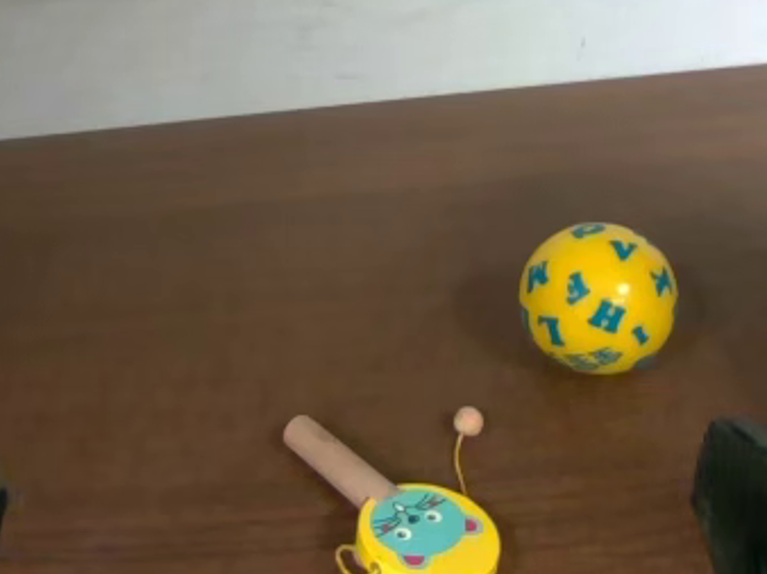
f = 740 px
| the yellow ball located at (595, 291) est. width | 0.064 meters |
| viewer distance to the yellow ball located at (595, 291) | 0.298 meters |
